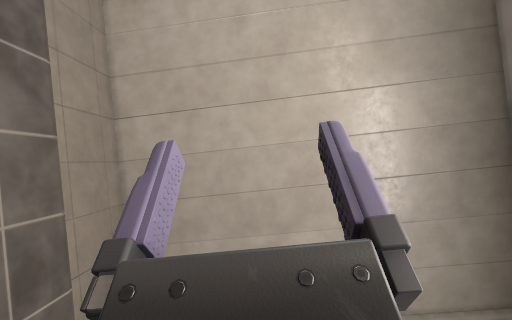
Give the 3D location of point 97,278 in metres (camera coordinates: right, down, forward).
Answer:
(-0.048, 0.036, 0.078)

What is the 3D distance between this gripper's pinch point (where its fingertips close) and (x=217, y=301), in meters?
0.081

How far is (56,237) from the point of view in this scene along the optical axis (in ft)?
0.957

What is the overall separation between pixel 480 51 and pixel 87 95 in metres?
2.488

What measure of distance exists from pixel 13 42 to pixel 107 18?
6.482 feet

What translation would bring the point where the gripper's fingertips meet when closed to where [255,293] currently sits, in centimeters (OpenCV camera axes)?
(0.4, 4.0, -6.9)

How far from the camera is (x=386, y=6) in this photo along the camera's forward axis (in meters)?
1.715

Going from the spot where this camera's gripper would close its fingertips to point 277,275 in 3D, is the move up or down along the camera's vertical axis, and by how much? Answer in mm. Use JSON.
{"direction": "down", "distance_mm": 36}

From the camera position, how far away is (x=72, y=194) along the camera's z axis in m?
1.388

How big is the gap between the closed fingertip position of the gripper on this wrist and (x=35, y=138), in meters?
0.276

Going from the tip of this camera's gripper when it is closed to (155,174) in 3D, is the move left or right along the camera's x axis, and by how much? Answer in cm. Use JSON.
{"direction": "left", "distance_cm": 3.8}

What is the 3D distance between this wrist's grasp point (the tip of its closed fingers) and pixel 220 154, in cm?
166.9

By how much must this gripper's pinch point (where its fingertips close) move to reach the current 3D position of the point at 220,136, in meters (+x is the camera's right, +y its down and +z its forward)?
(-0.239, -0.153, 1.653)

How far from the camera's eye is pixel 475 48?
1676 mm

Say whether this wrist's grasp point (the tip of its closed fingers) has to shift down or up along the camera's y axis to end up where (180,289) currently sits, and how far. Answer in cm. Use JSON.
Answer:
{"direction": "down", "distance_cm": 4.0}

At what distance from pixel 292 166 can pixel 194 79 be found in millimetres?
899

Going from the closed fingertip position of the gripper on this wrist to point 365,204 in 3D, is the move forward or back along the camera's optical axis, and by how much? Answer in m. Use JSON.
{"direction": "back", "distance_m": 0.044}

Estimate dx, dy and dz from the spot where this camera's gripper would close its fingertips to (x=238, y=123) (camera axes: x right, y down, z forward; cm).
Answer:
(-11.5, -24.0, 164.5)

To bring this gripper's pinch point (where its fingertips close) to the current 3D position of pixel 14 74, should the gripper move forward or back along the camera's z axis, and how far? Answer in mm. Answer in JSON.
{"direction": "forward", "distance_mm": 133}

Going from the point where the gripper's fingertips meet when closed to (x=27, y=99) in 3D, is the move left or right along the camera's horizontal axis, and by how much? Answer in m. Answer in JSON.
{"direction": "left", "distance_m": 0.237}
